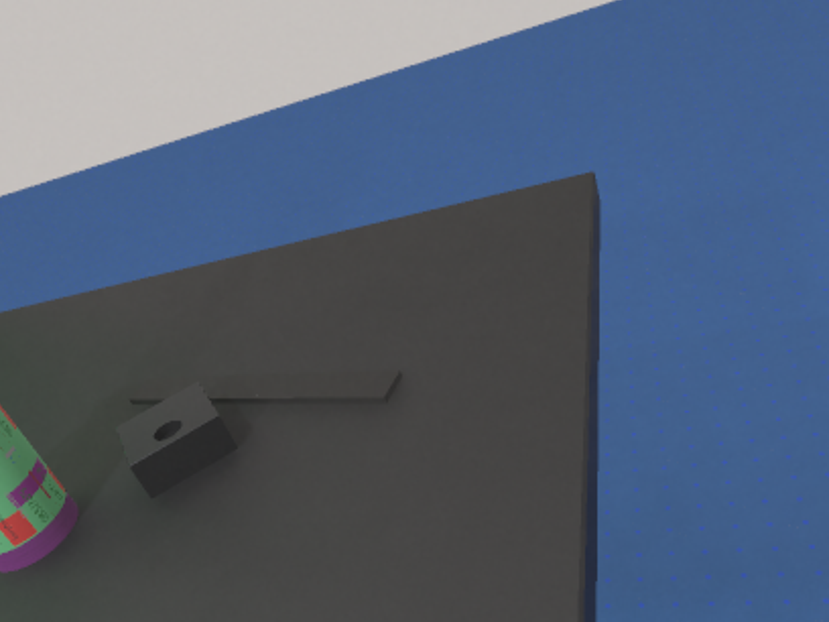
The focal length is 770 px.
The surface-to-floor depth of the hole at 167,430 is 7 mm.
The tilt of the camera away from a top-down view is 62 deg.
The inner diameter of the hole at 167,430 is 19 mm.
